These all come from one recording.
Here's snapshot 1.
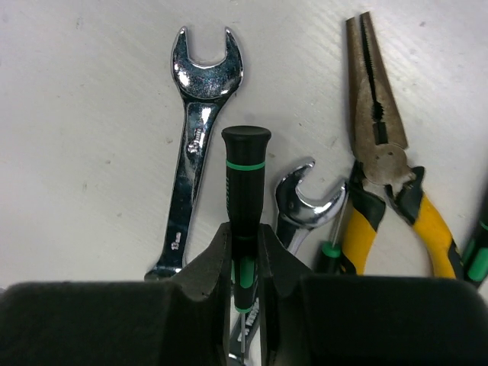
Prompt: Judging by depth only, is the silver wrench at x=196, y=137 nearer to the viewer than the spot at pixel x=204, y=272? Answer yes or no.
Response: No.

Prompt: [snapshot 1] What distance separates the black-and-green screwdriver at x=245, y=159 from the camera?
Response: Around 11.8 cm.

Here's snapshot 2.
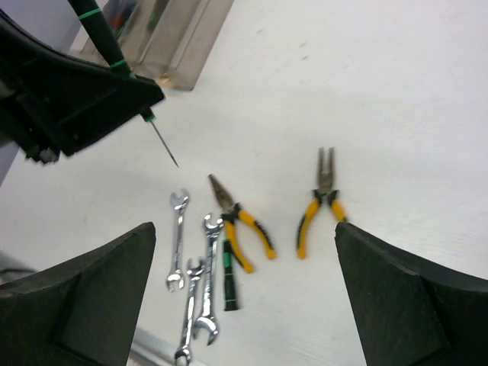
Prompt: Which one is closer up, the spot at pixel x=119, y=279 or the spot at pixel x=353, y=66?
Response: The spot at pixel x=119, y=279.

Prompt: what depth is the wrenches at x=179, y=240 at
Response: Around 46.7 cm.

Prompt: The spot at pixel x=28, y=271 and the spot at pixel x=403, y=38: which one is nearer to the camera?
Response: The spot at pixel x=403, y=38.

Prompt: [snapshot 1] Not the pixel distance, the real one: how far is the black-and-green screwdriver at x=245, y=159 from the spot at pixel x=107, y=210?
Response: Around 9.5 cm.

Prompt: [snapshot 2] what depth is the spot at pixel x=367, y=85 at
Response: Around 44.7 cm.

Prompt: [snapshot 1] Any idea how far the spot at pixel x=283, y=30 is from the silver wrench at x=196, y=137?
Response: Around 5.9 cm.

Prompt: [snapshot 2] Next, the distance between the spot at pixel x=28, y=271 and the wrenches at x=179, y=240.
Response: Around 31.4 cm.

